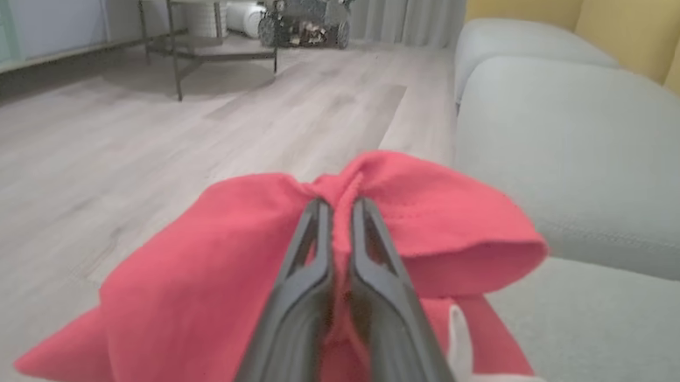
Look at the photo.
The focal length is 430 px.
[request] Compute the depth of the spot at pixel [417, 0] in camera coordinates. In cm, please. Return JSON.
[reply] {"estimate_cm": 343.4}
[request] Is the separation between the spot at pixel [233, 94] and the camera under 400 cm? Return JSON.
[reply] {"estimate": true}
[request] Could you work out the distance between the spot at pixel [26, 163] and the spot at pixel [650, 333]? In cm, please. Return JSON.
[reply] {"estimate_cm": 154.1}
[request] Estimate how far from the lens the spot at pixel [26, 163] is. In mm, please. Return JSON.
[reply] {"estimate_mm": 1278}
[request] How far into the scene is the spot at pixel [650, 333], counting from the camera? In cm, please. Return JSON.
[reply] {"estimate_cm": 32.0}
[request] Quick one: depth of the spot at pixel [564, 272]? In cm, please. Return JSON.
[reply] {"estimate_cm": 38.9}
